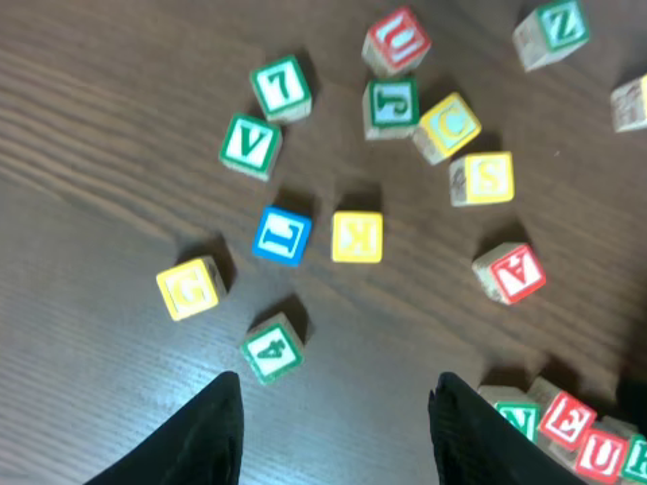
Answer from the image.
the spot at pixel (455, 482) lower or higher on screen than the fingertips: lower
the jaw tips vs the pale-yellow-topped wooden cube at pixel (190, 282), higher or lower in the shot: lower
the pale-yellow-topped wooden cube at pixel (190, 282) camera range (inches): 10
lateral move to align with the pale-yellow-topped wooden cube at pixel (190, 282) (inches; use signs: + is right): -3
